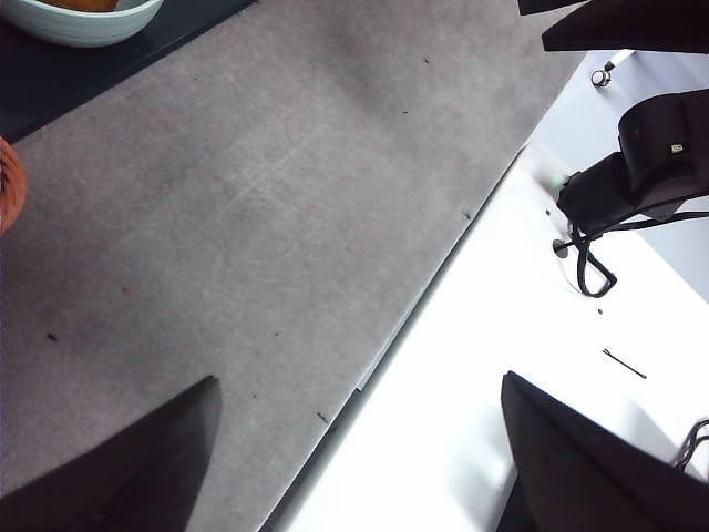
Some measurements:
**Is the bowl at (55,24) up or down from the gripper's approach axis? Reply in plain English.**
In the gripper's frame, the vertical direction toward the bowl at (55,24) is up.

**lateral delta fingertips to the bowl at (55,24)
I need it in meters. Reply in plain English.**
The side offset from the fingertips to the bowl at (55,24) works out to 0.168 meters left.

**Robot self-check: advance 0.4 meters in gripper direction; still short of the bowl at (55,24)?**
no

